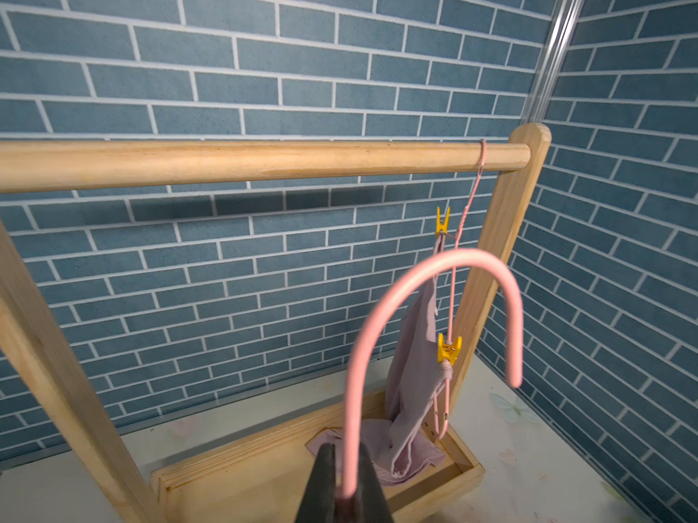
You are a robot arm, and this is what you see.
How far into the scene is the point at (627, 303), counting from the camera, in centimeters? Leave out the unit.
58.2

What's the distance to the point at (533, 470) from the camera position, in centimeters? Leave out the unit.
59.3

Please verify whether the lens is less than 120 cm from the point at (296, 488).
yes

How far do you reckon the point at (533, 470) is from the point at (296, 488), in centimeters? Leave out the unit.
48.7

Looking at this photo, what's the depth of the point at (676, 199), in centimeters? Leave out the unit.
51.2

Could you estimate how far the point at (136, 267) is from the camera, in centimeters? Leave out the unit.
49.4

